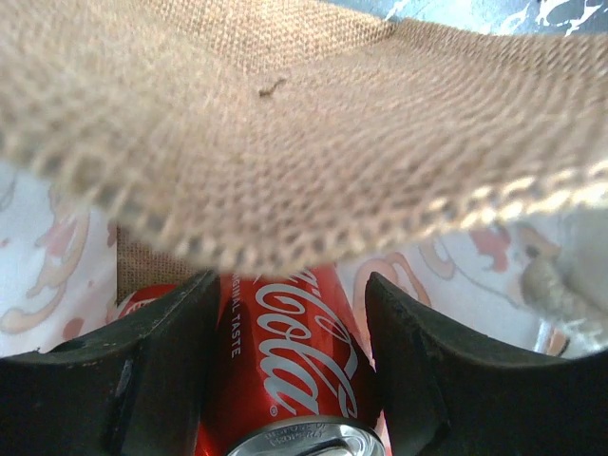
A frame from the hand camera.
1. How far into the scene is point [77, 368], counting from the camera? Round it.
4 cm.
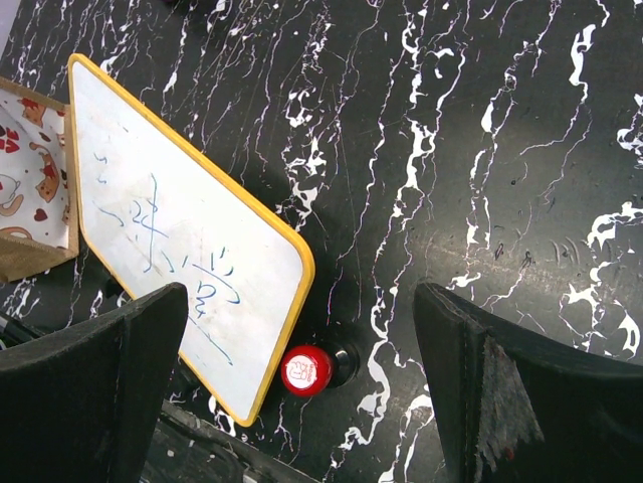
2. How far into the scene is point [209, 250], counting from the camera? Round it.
29 cm.
